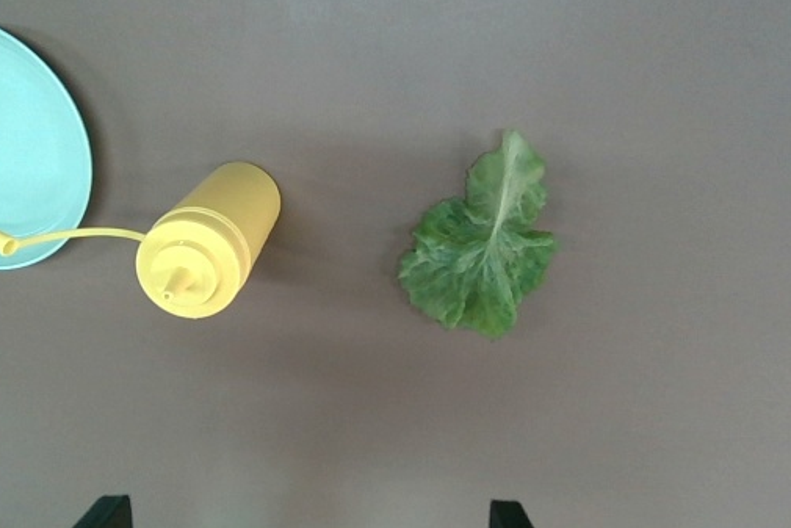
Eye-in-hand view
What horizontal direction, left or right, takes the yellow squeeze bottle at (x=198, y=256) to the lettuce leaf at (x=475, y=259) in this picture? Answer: right
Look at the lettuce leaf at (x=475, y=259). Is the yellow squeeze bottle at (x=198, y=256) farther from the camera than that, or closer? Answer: closer
